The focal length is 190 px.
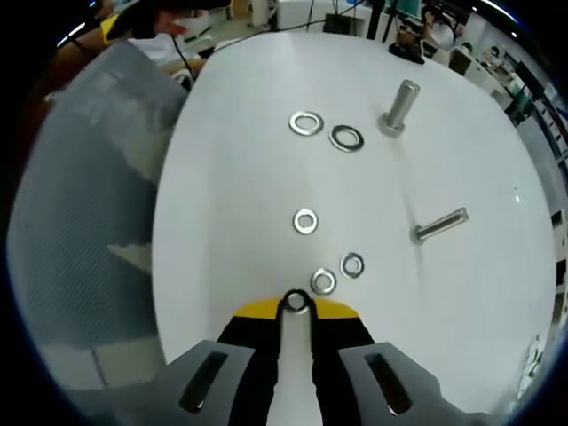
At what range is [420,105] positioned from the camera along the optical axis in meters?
0.20

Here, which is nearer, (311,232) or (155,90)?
(311,232)

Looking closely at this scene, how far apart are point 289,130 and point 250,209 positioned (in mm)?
89

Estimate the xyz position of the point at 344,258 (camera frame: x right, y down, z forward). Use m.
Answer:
(0.040, 0.031, 0.132)

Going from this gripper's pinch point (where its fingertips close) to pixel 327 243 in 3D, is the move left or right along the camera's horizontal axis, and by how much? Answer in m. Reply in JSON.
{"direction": "right", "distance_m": 0.023}

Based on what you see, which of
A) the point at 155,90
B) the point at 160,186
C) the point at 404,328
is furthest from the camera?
the point at 155,90

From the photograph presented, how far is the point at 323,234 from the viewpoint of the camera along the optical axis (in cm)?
13.8

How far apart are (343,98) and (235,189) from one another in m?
0.17

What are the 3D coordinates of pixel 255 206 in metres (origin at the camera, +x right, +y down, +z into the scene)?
(-0.028, -0.008, 0.147)

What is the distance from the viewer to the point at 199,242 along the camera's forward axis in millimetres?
138

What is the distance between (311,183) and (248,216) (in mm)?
57

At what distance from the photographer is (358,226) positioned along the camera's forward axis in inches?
5.48

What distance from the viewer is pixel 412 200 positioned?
146 millimetres

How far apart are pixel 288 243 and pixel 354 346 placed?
0.286 feet

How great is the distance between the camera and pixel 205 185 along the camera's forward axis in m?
0.15

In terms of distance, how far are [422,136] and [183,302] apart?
11.86 inches

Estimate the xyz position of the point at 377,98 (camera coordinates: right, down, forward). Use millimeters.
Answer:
(114, -154, 192)

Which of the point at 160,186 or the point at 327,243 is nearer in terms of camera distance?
the point at 327,243

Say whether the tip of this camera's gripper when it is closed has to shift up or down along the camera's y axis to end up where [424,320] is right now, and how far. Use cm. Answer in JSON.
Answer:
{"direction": "down", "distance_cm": 2.7}

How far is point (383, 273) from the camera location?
127 millimetres

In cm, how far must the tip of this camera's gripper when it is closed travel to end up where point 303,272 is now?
2.4

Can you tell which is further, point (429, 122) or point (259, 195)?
point (429, 122)

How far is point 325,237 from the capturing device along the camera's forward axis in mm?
137

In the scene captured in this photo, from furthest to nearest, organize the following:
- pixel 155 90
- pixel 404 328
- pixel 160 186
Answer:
pixel 155 90 → pixel 160 186 → pixel 404 328

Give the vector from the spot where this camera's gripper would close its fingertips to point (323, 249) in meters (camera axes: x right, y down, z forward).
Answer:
(0.020, -0.038, 0.009)

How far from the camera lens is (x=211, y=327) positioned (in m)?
0.12

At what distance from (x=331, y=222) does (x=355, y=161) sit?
6.4cm
